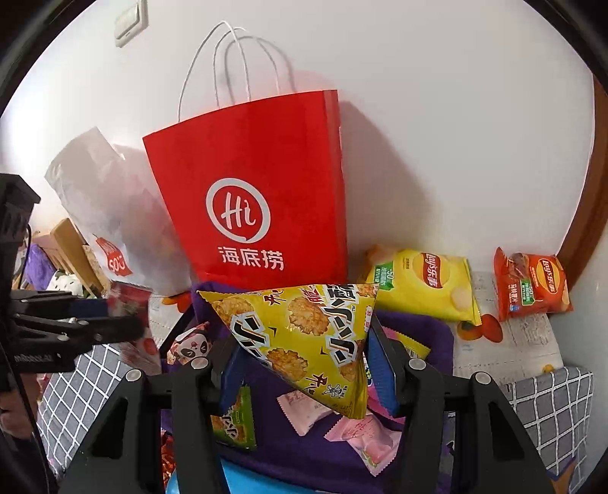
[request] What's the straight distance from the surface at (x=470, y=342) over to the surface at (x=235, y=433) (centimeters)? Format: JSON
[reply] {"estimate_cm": 30.6}
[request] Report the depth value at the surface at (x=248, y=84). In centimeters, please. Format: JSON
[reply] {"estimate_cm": 24.2}
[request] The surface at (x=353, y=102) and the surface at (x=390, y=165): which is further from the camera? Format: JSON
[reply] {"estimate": "surface at (x=390, y=165)"}
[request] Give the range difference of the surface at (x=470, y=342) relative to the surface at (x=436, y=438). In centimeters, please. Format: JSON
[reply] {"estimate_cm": 20.6}
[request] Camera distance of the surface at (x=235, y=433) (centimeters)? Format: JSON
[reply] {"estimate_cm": 17.6}
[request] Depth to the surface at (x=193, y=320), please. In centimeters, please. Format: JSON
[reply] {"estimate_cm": 30.9}
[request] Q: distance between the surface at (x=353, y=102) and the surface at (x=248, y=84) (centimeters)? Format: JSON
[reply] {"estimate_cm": 14.1}
